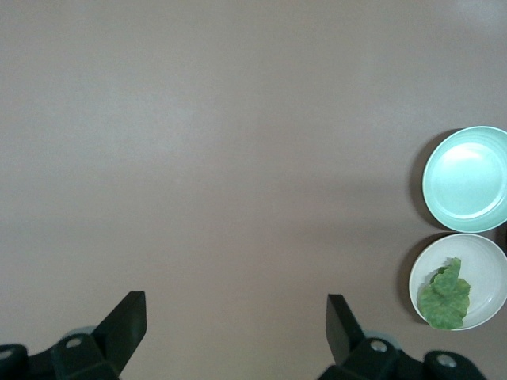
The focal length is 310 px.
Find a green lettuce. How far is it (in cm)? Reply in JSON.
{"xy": [444, 301], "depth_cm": 59.6}
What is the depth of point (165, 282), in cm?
60.6
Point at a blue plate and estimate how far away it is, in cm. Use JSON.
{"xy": [465, 170], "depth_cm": 57.5}
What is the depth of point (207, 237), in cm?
59.5
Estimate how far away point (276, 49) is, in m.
0.55
